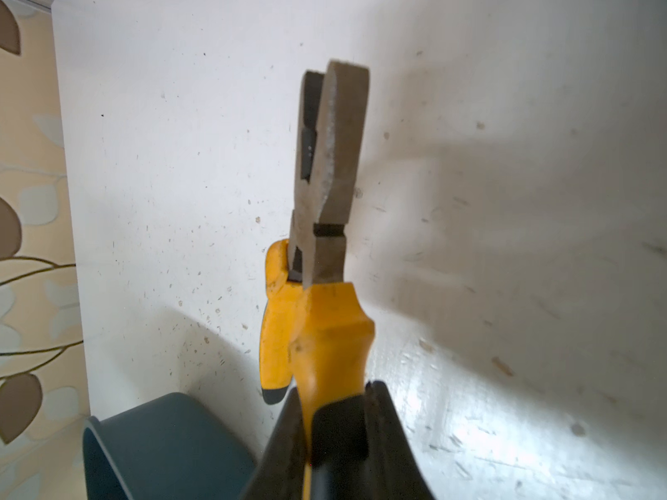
### Which is nearer to the camera, would you say: pixel (482, 427) or pixel (623, 96)? Format: JSON
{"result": "pixel (623, 96)"}

### What's the range from the camera to pixel (496, 463)? Give it in millimeters. Format: JSON
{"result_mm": 98}

### Camera-to-pixel (635, 364) range? Give it in millimeters. Format: JSON
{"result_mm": 75}

### Would you say pixel (116, 41) sits under 500 mm away from the camera? Format: JSON
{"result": true}

### In this picture, how far from the camera is pixel (30, 425)? Give it in millimeters. Format: JSON
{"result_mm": 498}

